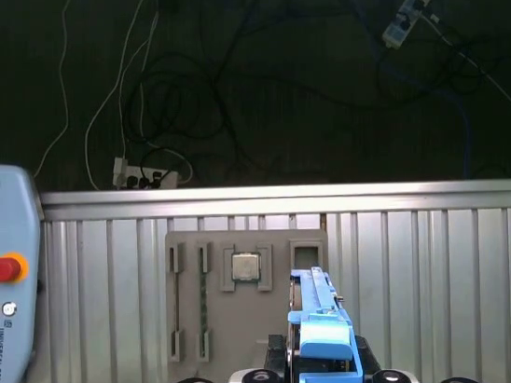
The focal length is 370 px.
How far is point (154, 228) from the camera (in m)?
0.481
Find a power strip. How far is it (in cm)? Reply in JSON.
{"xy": [123, 171], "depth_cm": 130.4}
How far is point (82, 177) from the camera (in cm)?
133.0
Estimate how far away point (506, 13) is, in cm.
133.0
